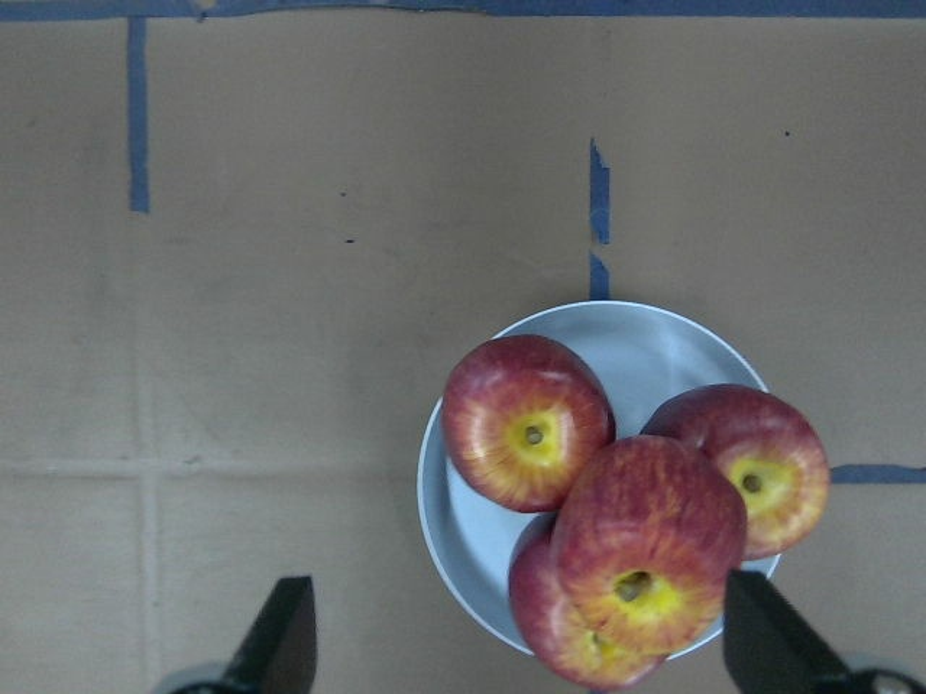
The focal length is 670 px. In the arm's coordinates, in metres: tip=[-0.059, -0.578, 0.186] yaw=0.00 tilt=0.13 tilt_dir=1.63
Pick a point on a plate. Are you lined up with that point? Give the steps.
Plate: pixel (647, 353)
Where the gripper would land: (500, 496)
Offset right in the picture: about 0.076 m
Offset up in the picture: about 0.058 m
Picture right, in the arm's axes = (cos(yaw), sin(yaw)) = (cos(0.00), sin(0.00)) = (1.000, 0.000)
Picture up, in the arm's axes = (-sin(yaw), cos(yaw)) = (0.000, 1.000)
Move = offset right * picture right + offset up * picture up = 0.076 * (1.000, 0.000) + 0.058 * (0.000, 1.000) = (0.076, 0.058) m
Target = tip + move = (-0.059, -0.578) + (0.076, 0.058) = (0.017, -0.520) m
Length of the move = sqrt(0.076^2 + 0.058^2) = 0.096 m
Lined up (within 0.02 m)? 0.096 >= 0.02, so no
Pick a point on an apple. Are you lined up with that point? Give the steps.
Apple: pixel (760, 441)
Where the gripper would land: (500, 496)
Offset right in the picture: about 0.105 m
Offset up in the picture: about 0.021 m
Picture right, in the arm's axes = (cos(yaw), sin(yaw)) = (cos(0.00), sin(0.00)) = (1.000, 0.000)
Picture up, in the arm's axes = (-sin(yaw), cos(yaw)) = (0.000, 1.000)
Move = offset right * picture right + offset up * picture up = 0.105 * (1.000, 0.000) + 0.021 * (0.000, 1.000) = (0.105, 0.021) m
Target = tip + move = (-0.059, -0.578) + (0.105, 0.021) = (0.046, -0.557) m
Length of the move = sqrt(0.105^2 + 0.021^2) = 0.107 m
Lined up (within 0.02 m)? 0.107 >= 0.02, so no
